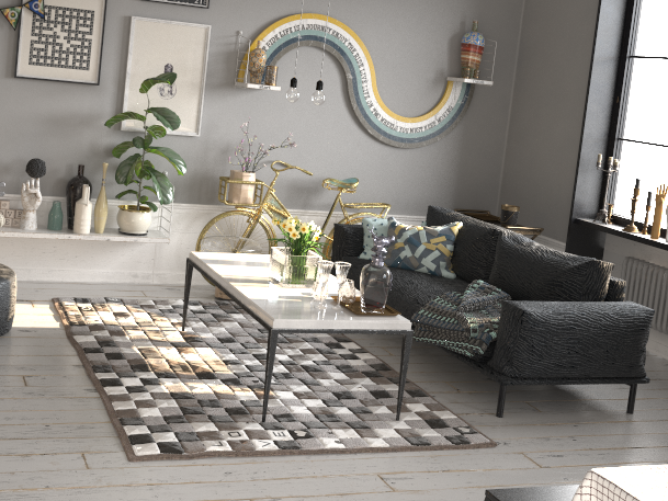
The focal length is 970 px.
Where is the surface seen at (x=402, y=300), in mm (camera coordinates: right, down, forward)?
(405, 299, 5987)

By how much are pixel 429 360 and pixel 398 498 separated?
203cm

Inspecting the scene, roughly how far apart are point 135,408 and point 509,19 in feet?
15.6

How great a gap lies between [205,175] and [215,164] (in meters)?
0.11

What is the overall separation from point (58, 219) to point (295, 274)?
7.04 ft

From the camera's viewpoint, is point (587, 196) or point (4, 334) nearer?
point (4, 334)

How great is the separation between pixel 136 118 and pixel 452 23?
2655 millimetres

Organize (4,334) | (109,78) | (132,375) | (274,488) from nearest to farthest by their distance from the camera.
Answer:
(274,488), (132,375), (4,334), (109,78)

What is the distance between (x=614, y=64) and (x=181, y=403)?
419 centimetres

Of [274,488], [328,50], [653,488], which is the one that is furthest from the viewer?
[328,50]

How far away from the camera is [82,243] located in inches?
266

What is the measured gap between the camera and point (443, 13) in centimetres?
751

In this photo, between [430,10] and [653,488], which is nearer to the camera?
[653,488]

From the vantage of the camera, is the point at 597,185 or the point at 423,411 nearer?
the point at 423,411

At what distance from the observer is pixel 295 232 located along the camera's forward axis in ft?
16.7

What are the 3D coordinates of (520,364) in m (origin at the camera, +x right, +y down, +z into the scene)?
(0.93, 0.56, 5.08)

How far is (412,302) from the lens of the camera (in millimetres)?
5904

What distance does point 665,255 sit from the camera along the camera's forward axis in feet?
22.3

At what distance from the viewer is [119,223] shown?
6607mm

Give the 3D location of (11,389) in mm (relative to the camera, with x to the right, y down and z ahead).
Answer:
(-1526, 661, 4574)

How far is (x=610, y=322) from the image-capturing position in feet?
17.2

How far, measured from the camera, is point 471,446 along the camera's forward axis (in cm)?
466

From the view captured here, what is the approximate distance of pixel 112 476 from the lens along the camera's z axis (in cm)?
383
